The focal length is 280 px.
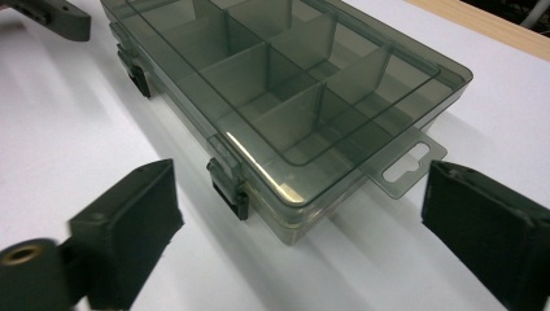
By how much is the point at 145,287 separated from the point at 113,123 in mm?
111

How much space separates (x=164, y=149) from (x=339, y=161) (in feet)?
0.38

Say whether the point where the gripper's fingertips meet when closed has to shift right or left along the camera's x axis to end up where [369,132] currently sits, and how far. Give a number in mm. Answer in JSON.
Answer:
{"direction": "right", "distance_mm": 33}

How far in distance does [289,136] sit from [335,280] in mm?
80

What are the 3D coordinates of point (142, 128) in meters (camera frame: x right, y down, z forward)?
(-0.087, -0.017, 0.186)

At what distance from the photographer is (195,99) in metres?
0.13

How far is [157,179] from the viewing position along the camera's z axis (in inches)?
3.10

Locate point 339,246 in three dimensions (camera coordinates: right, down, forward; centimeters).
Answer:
(3.3, 4.7, 14.3)

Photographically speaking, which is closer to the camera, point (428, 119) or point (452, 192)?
point (452, 192)

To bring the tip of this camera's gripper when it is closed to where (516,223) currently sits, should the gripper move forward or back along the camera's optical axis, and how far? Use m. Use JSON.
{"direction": "back", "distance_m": 0.051}

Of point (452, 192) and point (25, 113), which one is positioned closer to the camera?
point (452, 192)

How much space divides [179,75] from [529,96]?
24.6 cm

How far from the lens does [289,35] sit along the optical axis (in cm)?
18.4

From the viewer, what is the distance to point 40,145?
0.18 m

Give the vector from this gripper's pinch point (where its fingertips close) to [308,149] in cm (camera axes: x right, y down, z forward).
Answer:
(1.2, -1.0, 6.2)

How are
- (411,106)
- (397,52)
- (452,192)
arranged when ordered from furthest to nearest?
(397,52) > (411,106) > (452,192)

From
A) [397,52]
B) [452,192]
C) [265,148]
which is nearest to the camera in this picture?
[452,192]

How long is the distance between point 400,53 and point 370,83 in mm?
26

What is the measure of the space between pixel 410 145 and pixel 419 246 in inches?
2.09

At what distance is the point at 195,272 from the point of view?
0.14 meters

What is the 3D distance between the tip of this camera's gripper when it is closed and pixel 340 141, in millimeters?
24

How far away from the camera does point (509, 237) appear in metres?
0.06

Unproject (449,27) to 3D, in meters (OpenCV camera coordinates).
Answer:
(0.164, -0.119, 0.262)

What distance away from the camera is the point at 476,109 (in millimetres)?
200

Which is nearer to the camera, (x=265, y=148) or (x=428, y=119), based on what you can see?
(x=265, y=148)

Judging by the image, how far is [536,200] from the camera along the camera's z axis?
0.16 metres

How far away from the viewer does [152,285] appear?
0.430 ft
